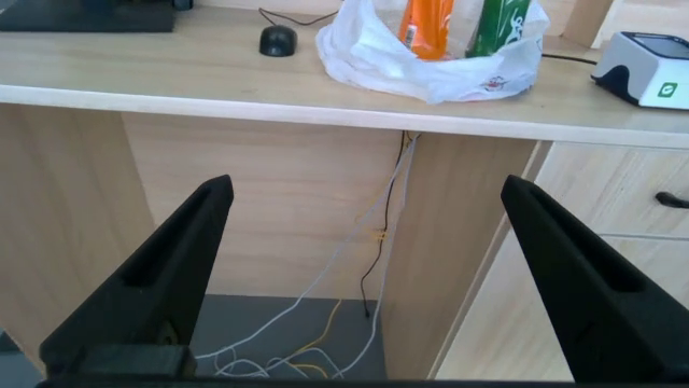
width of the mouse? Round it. approximately 2in
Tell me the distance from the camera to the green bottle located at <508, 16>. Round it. approximately 17in
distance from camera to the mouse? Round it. approximately 19in
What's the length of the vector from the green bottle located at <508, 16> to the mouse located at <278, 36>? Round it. approximately 12in
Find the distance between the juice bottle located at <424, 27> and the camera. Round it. approximately 18in
